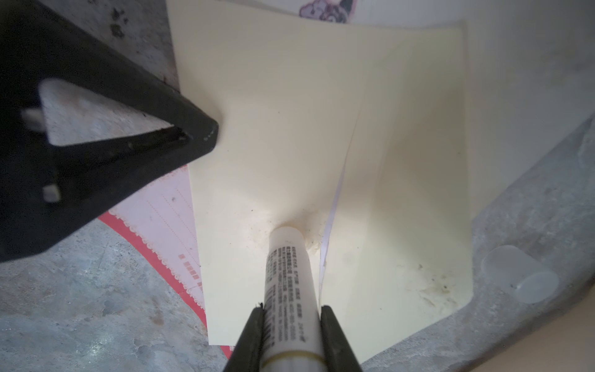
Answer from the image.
the camera and point (x=163, y=59) less than 200 millimeters apart? (Y/N) Answer: Y.
is point (x=112, y=247) behind point (x=455, y=324) depth-wise
(Y/N) Answer: N.
Where along the depth axis is point (x=362, y=75), counting from the camera in millimetres? Answer: About 105 millimeters.
Distance between point (x=163, y=59) and point (x=455, y=324) please
Measure in millimetres. Answer: About 269 millimeters.
